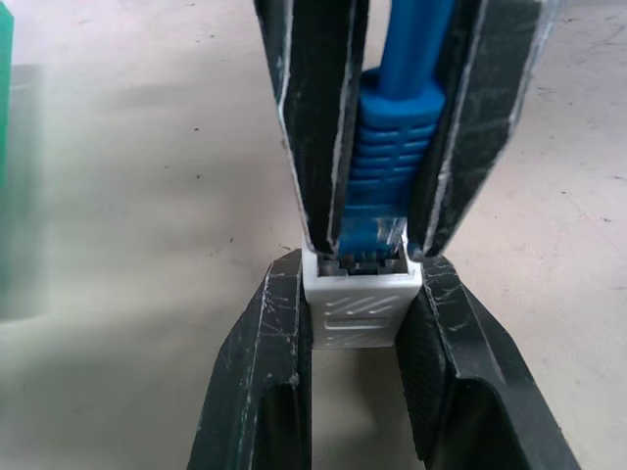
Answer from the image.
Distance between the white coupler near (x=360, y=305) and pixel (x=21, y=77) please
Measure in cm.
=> approx. 18.9 cm
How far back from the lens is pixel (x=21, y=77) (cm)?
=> approx. 17.0 cm
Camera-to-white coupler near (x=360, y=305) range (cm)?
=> approx. 7.6 cm
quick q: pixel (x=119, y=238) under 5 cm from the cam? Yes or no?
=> no
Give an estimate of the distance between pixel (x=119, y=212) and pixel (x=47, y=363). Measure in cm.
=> approx. 4.7 cm
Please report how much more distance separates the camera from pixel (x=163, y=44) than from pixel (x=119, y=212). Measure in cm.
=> approx. 6.0 cm
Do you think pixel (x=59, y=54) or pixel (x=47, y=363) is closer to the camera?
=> pixel (x=47, y=363)
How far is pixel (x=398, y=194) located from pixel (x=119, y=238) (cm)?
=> approx. 9.0 cm
